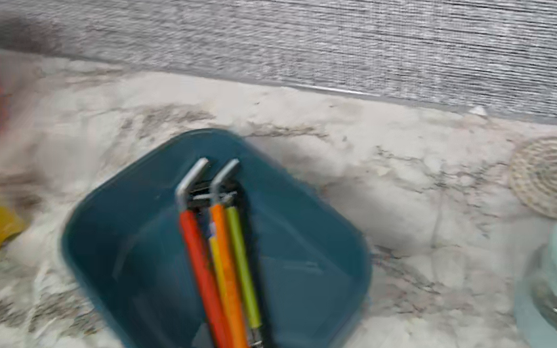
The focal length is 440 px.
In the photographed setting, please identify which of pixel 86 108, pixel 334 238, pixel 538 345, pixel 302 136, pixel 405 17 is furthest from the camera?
pixel 86 108

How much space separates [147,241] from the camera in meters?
0.48

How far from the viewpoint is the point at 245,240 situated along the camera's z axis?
44.4cm

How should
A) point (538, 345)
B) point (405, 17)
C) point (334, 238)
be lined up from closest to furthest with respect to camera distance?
point (538, 345) → point (334, 238) → point (405, 17)

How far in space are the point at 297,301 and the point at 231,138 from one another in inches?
6.32

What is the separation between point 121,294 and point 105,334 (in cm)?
3.1

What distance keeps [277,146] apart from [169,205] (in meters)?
0.13

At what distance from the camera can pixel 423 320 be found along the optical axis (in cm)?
35.9

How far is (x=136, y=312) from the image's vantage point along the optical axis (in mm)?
430

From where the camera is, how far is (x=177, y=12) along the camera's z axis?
1.869ft

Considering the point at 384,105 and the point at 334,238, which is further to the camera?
the point at 384,105

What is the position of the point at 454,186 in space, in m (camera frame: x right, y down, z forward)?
(0.188, 0.013, 0.441)

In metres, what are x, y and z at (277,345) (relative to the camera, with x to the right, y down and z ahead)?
(0.004, 0.131, 0.379)

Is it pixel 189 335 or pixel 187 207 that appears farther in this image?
pixel 187 207

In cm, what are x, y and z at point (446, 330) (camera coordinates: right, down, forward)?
(14.0, 12.2, 34.8)

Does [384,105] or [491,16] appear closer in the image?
[491,16]

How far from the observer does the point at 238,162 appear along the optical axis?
18.34 inches

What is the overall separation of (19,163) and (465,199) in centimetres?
50.4

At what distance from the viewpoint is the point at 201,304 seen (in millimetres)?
424

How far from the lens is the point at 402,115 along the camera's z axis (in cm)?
52.5

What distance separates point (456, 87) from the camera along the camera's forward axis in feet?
1.50

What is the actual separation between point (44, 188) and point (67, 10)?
224mm

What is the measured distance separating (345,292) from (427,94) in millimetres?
232
